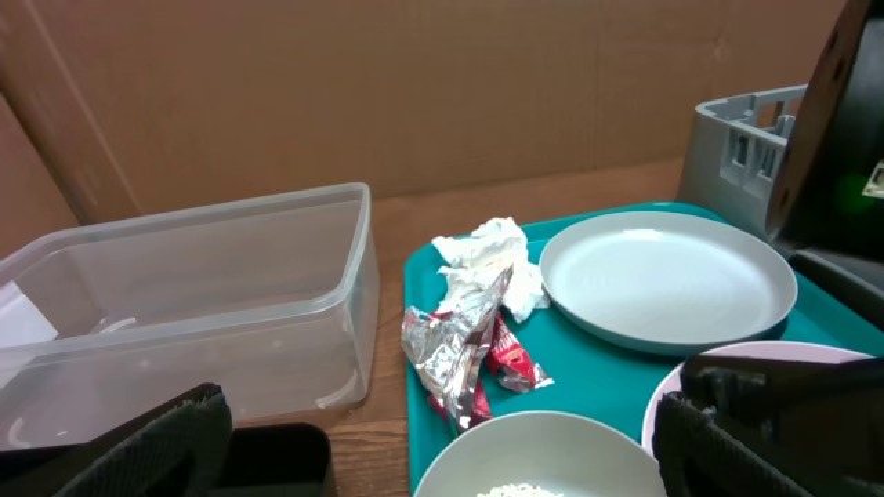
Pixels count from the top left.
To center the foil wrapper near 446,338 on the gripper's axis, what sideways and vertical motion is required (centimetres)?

right by 0.3 cm, down by 10.6 cm

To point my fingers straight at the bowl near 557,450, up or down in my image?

down

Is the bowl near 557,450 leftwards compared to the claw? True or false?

false

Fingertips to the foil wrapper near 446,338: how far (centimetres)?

19.5 cm

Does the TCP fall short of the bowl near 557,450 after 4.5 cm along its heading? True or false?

true

